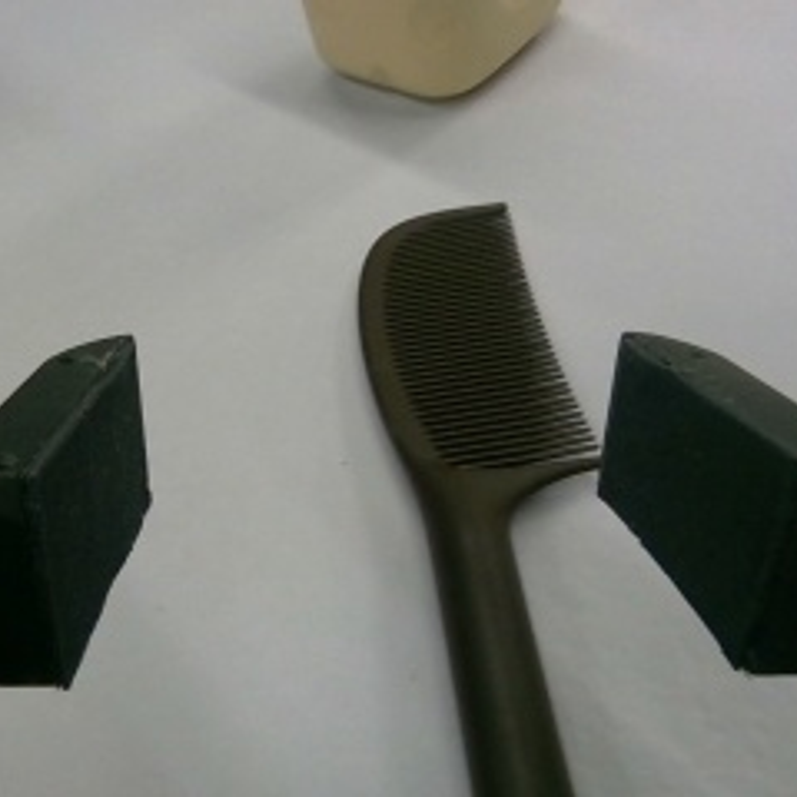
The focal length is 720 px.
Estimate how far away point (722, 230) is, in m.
0.211
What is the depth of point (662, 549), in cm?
9.2
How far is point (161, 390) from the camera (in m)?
0.226
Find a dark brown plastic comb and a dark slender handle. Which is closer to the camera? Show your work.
Dark brown plastic comb: at (483, 420), depth ≈ 18.4 cm
Dark slender handle: at (499, 675), depth ≈ 14.9 cm
Comparison: 14.9 < 18.4
Closer: dark slender handle
